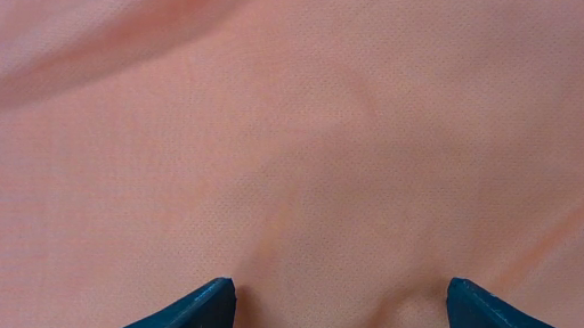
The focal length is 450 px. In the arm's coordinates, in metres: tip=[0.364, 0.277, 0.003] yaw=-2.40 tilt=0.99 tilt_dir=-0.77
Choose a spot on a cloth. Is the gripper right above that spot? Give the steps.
Cloth: at (348, 132)
Spot straight below the gripper: (339, 289)
Offset right in the image ≈ 0.003 m
Offset up in the image ≈ 0.055 m
Image right, in the arm's axes = (cos(yaw), sin(yaw)) = (cos(-2.40), sin(-2.40)) = (-0.737, -0.675)
Image up, in the arm's axes = (-sin(yaw), cos(yaw)) = (0.675, -0.737)
Move = offset right * image right + offset up * image up = 0.003 * (-0.737, -0.675) + 0.055 * (0.675, -0.737) = (0.035, -0.043) m
New position = tip + move = (0.364, 0.277) + (0.035, -0.043) = (0.399, 0.234) m
Length of the move = sqrt(0.035^2 + (-0.043)^2) = 0.055 m
Lined up (within 0.02 m)? 0.055 >= 0.02, so no
